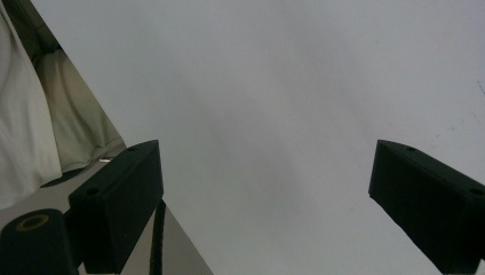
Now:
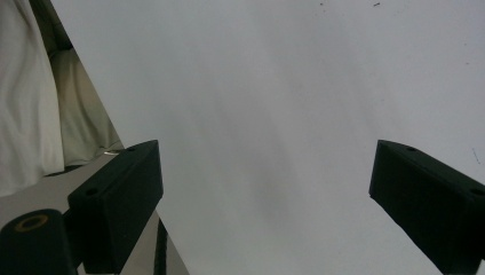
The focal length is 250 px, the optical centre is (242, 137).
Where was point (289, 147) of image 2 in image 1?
[286, 104]
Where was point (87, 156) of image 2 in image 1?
[84, 157]
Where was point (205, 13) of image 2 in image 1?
out of view
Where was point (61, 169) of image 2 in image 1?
[58, 174]
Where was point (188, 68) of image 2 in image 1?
[172, 35]
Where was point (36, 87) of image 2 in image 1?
[23, 90]
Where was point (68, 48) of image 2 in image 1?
[53, 51]
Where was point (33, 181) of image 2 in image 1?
[32, 189]
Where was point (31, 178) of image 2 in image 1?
[29, 185]
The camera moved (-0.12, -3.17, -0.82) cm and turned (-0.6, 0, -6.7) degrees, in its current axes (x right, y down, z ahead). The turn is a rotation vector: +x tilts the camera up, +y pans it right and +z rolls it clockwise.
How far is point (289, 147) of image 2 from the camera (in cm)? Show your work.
Match in image 1: (286, 104)
Lens distortion: small
With the camera's turn undone = (286, 104) rotated by (0.6, 0, 6.7) degrees = (290, 107)
Parallax in y = 107 − 147 = -40 px
Pixels from centre = 107 − 137 = -30 px
Depth = (focal length × move down − pixels from centre × move ahead) ÷ parallax = (250 × (-3.17) − (-30) × (-0.82)) ÷ (-40) = (-792.5 − 24.6) ÷ (-40) = -817.1 ÷ (-40) = 20.4 cm
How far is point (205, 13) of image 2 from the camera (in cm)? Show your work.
Match in image 1: out of view, so can't triangulate
Depth by eye ≈ 19.9 cm
